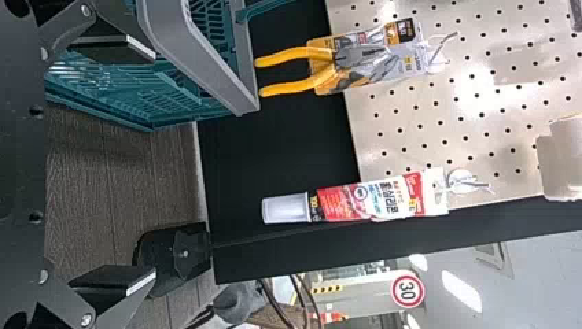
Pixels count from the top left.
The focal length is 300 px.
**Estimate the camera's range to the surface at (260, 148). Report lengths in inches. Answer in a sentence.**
In this image, the depth of the surface at (260, 148) is roughly 20.0 inches.

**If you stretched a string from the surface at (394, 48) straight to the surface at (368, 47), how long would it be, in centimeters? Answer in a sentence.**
The direct distance between the surface at (394, 48) and the surface at (368, 47) works out to 3.2 centimeters.

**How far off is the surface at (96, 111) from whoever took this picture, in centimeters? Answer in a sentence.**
Along the camera's viewing axis, the surface at (96, 111) is 29.9 centimeters out.

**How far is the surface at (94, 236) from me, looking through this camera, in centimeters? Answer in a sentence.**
The surface at (94, 236) has a depth from the camera of 28.5 centimeters.

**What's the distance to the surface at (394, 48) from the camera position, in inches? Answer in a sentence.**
The surface at (394, 48) appears at a camera distance of 14.2 inches.

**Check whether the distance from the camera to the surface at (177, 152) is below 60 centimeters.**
yes

